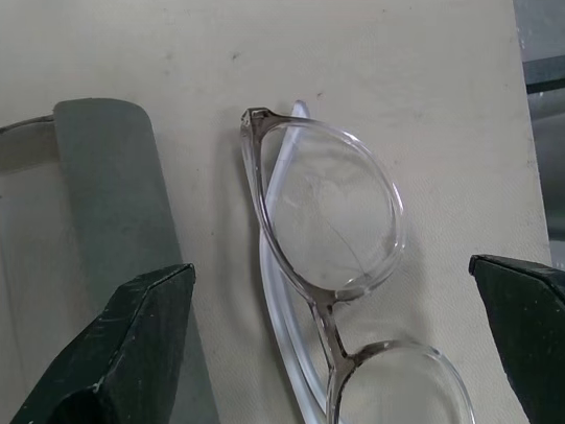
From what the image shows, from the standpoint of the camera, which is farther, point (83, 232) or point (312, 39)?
point (312, 39)

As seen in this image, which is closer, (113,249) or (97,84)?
(113,249)

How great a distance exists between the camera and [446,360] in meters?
0.14

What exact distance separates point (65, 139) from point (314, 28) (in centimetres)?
9.7

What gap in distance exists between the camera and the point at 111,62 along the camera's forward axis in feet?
0.53

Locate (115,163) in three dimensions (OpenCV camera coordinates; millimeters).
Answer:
(-48, -14, 121)

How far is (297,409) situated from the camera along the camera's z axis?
12.9cm

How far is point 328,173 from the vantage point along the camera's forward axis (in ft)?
0.48

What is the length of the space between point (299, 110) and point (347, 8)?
0.153 feet

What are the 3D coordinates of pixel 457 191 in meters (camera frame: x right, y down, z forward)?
(0.063, -0.007, 0.145)

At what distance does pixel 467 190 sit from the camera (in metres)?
0.14

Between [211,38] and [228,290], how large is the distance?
9.6 cm

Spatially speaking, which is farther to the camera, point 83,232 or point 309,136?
point 309,136

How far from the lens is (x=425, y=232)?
0.467 feet

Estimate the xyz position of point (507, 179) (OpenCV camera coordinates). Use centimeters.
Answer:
(8.1, -1.2, 14.6)

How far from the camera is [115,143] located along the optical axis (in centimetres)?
12.3

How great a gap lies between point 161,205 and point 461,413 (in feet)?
0.39

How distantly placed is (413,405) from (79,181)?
0.411 feet

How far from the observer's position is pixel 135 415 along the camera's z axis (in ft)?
0.21

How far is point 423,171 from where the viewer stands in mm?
147

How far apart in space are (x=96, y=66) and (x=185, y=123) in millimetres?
43
